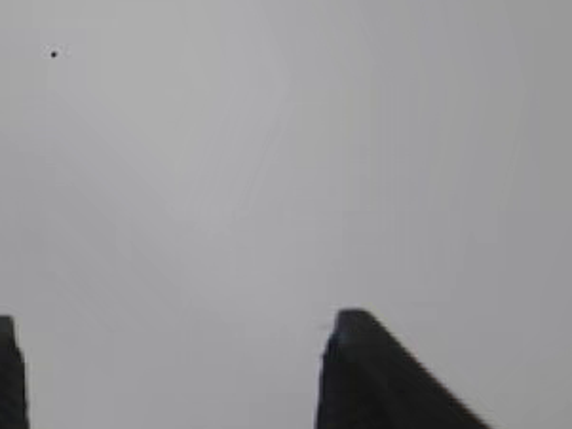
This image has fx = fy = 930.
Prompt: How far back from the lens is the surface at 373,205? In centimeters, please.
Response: Maybe 40.4 cm.

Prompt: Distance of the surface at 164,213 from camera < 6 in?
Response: no

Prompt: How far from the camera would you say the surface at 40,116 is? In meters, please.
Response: 0.357 m, roughly.

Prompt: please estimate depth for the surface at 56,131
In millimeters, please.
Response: I'd say 359 mm.

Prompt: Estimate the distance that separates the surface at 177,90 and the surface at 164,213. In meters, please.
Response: 0.051 m or so.

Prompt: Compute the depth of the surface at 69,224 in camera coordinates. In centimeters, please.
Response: Its depth is about 36.1 cm.

